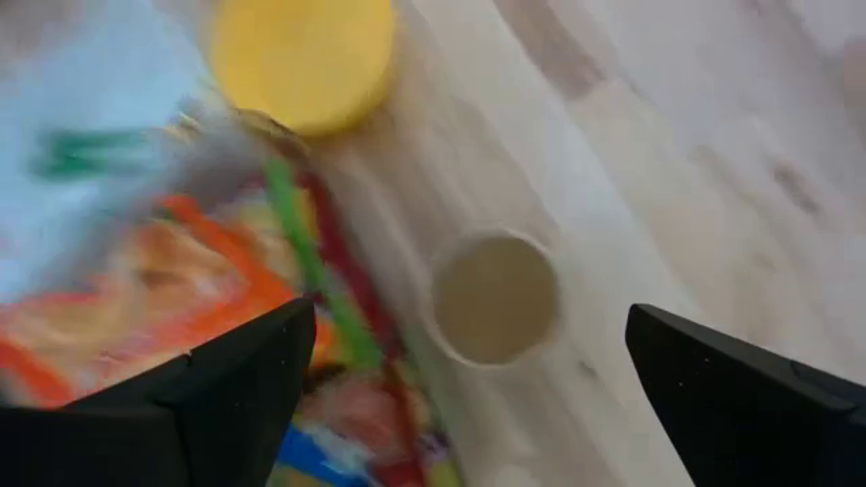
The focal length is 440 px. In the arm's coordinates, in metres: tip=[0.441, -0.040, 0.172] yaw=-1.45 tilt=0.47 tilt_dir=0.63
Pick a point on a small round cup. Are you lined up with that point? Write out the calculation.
Small round cup: pixel (495, 298)
Going straight down, the gripper lands at: (503, 299)
Error right in the image ≈ -0.003 m
Error up in the image ≈ 0.000 m
Image right, in the arm's axes = (cos(yaw), sin(yaw)) = (cos(-1.45), sin(-1.45)) = (0.121, -0.993)
Image up, in the arm's axes = (-sin(yaw), cos(yaw)) = (0.993, 0.121)
Move = error right · image right + error up · image up = -0.003 · (0.121, -0.993) + 0.000 · (0.993, 0.121) = (0.000, 0.003) m
New position = tip + move = (0.441, -0.040) + (0.000, 0.003) = (0.441, -0.037) m
Distance to move = √(0.000² + 0.003²) = 0.003 m
Lined up (within 0.02 m)? 0.003 < 0.02, so yes
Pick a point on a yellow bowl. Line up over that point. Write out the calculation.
Yellow bowl: pixel (305, 54)
Going straight down, the gripper lands at: (503, 299)
Error right in the image ≈ -0.128 m
Error up in the image ≈ 0.148 m
Image right, in the arm's axes = (cos(yaw), sin(yaw)) = (cos(-1.45), sin(-1.45)) = (0.121, -0.993)
Image up, in the arm's axes = (-sin(yaw), cos(yaw)) = (0.993, 0.121)
Move = error right · image right + error up · image up = -0.128 · (0.121, -0.993) + 0.148 · (0.993, 0.121) = (0.131, 0.145) m
New position = tip + move = (0.441, -0.040) + (0.131, 0.145) = (0.572, 0.105) m
Distance to move = √(0.131² + 0.145²) = 0.195 m
Already lined up (within 0.02 m)? 0.195 ≥ 0.02, so no
